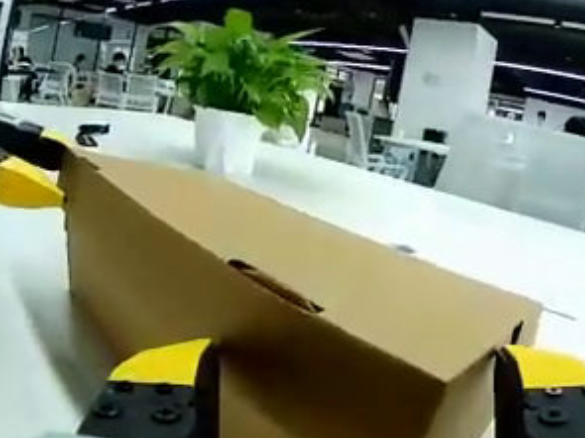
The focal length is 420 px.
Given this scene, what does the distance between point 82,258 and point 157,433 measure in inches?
8.79

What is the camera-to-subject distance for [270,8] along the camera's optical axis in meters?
5.164

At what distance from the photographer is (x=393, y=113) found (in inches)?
215.25

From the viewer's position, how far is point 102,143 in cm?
92.4

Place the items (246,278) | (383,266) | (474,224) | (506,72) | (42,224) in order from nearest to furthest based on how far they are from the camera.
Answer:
1. (246,278)
2. (383,266)
3. (42,224)
4. (474,224)
5. (506,72)

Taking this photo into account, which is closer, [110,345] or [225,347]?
[225,347]

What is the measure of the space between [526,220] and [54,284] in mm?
962

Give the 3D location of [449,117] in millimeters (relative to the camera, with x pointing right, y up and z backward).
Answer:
(2090, 1331, -5188)

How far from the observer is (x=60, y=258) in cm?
35.2

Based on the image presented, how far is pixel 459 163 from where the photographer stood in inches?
44.68

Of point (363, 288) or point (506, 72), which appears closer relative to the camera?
point (363, 288)

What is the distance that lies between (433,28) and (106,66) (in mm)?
4742

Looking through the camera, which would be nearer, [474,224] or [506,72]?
[474,224]

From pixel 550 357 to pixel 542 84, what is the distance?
6.257m

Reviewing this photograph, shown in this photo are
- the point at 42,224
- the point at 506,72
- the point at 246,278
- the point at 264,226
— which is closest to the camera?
the point at 246,278

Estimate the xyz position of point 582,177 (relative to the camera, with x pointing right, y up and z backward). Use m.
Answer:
(0.764, 0.089, -0.913)

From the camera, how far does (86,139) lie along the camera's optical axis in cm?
85.6

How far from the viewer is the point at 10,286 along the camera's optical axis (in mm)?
282

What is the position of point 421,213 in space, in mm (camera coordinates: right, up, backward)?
(260, 9, -819)

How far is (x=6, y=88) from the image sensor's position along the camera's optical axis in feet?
12.892

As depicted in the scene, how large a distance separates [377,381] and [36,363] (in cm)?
22.4

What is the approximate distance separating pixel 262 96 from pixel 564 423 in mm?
784

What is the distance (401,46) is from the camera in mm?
5314
